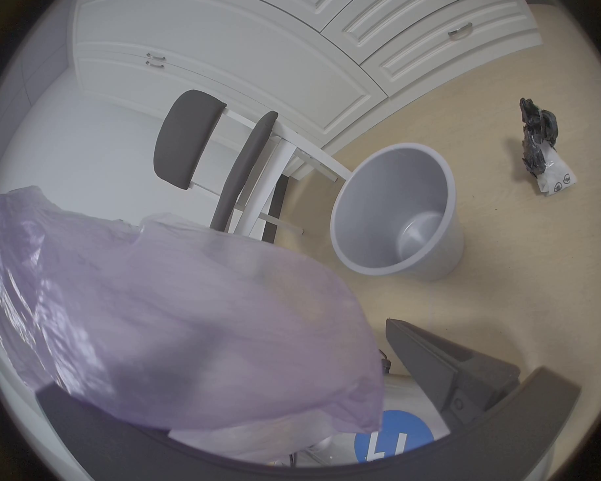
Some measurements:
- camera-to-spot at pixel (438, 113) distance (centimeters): 39
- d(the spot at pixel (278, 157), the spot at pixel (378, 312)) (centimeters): 47
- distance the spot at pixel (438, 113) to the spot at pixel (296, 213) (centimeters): 88
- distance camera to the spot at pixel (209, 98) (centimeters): 47
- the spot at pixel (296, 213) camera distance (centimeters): 107
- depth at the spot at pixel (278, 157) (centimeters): 35
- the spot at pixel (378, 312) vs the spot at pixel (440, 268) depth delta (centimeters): 17
